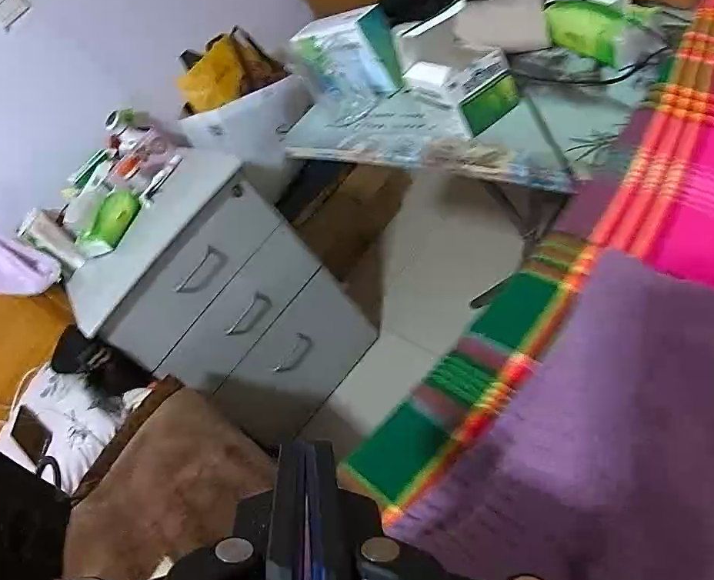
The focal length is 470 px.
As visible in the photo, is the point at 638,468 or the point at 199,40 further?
the point at 199,40

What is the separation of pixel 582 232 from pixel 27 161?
1.186 meters

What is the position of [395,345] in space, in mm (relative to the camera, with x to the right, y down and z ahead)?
(95, 133, 1142)

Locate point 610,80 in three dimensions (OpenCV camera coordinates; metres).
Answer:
(0.308, -0.254, 0.467)

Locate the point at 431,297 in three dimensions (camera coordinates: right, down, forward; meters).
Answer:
(0.188, 0.017, 1.184)

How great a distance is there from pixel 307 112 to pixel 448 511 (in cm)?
70.3

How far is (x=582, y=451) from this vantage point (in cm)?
14.8

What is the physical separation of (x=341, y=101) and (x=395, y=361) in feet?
2.042

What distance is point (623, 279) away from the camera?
18.2 cm

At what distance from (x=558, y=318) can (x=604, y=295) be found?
0.023 m

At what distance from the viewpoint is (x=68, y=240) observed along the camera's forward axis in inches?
32.63

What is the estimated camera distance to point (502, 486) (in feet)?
0.506

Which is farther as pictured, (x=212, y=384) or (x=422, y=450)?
(x=212, y=384)

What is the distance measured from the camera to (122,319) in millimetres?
761

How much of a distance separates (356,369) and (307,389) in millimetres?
137

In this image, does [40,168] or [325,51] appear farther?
[40,168]

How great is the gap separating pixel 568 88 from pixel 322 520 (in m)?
0.575

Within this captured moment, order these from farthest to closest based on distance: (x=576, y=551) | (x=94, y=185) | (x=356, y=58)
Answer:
(x=94, y=185) > (x=356, y=58) > (x=576, y=551)

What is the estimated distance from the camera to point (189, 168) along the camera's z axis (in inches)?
35.99

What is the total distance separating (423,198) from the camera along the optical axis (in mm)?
1449

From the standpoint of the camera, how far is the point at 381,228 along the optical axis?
1463 mm

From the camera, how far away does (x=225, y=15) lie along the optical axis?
1.163 metres

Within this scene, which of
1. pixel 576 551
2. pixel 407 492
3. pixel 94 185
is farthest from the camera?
pixel 94 185
